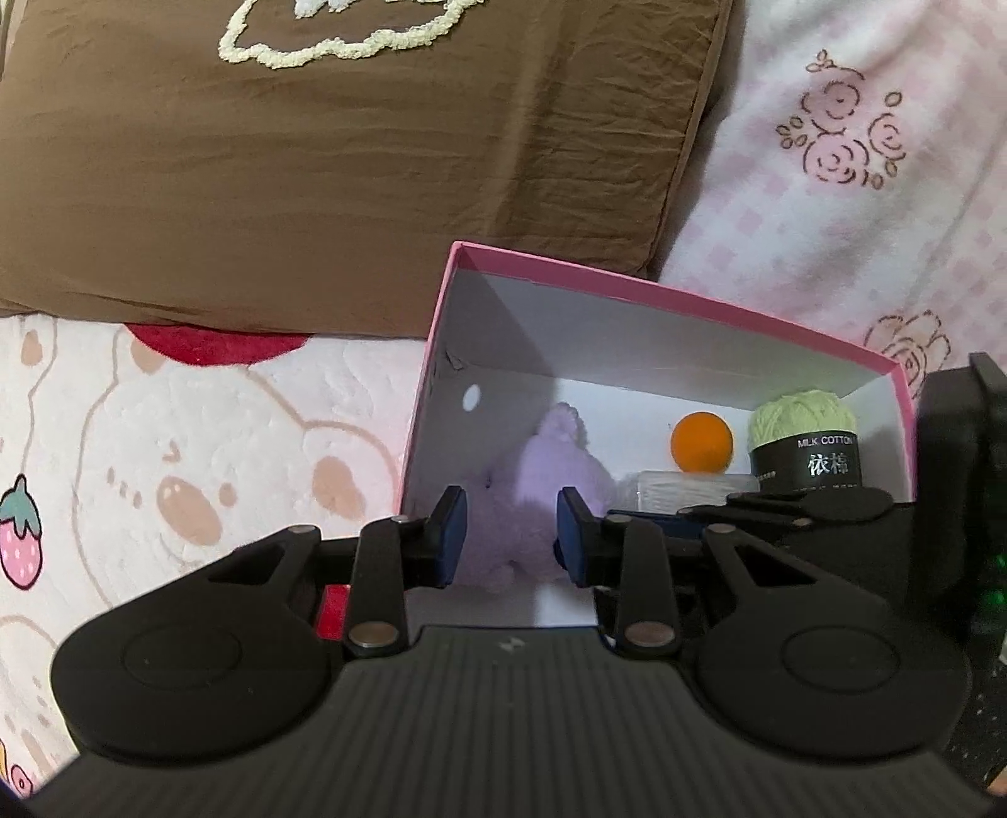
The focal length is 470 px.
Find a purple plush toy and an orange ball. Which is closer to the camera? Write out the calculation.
Purple plush toy: pixel (511, 506), depth ≈ 22.1 cm
Orange ball: pixel (700, 438), depth ≈ 25.3 cm
Compare the depths: 22.1 < 25.3
Closer to the camera: purple plush toy
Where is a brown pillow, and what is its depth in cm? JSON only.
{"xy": [173, 183], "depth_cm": 19.2}
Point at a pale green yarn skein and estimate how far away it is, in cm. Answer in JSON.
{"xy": [816, 410], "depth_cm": 24.0}
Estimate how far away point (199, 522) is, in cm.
21.8
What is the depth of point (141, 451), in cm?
22.3
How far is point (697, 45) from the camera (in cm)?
17.0
